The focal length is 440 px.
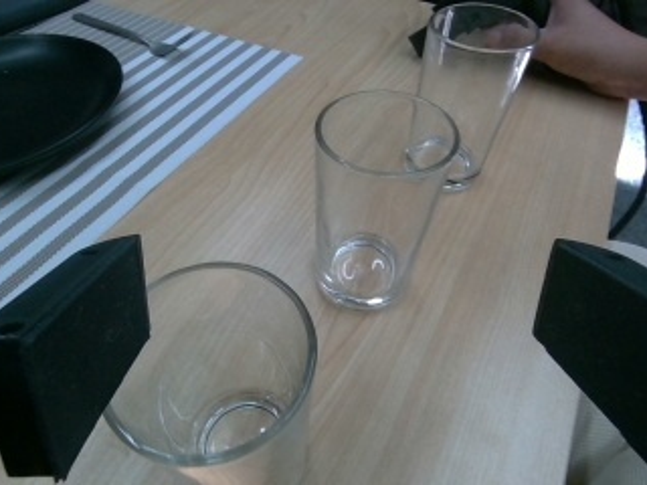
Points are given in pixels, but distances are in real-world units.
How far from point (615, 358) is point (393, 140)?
17.5 centimetres

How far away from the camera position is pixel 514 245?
302mm

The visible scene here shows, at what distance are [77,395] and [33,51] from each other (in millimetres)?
465

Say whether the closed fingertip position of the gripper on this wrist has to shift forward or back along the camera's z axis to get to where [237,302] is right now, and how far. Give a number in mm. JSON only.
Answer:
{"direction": "forward", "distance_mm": 43}

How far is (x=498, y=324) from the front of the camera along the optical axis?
26.3 centimetres

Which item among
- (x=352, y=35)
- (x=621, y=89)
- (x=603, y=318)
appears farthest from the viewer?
(x=352, y=35)

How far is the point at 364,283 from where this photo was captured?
241 mm

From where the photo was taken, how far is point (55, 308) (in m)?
0.064

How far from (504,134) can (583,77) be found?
0.108m

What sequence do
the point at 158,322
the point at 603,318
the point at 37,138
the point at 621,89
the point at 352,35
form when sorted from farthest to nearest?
the point at 352,35
the point at 621,89
the point at 37,138
the point at 158,322
the point at 603,318

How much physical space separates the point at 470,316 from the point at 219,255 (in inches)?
6.33

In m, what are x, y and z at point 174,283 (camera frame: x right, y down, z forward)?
(-0.049, 0.014, 0.141)

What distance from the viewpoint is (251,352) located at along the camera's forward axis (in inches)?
7.40

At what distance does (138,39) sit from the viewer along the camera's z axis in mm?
461

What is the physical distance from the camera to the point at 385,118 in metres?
0.226

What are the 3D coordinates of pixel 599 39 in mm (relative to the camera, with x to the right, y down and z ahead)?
(242, -179, 396)

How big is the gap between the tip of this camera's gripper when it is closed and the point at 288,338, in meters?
0.054

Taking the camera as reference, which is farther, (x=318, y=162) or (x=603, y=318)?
(x=318, y=162)

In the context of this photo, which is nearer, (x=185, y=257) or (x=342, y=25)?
(x=185, y=257)

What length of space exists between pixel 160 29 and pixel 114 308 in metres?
0.494

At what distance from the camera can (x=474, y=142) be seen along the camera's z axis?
11.91 inches

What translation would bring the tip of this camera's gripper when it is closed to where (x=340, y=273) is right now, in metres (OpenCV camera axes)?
(0.005, 0.010, 0.127)

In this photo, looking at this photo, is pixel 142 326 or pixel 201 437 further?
pixel 201 437

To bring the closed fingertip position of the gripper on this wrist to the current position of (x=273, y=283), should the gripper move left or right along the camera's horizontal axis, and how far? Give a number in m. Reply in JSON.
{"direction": "left", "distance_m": 0.020}

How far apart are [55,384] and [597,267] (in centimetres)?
9.4

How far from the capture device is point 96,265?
3.01 inches

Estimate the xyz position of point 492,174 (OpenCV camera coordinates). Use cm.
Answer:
(13.0, -5.2, 34.6)
